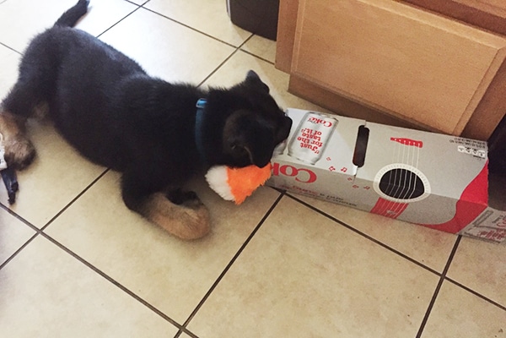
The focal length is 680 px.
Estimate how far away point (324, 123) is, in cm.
109.1
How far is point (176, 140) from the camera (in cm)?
103.0
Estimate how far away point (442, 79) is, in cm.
103.7
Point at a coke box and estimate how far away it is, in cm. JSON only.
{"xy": [390, 172], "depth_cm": 103.4}
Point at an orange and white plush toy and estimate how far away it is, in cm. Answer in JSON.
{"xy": [237, 181], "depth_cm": 104.9}
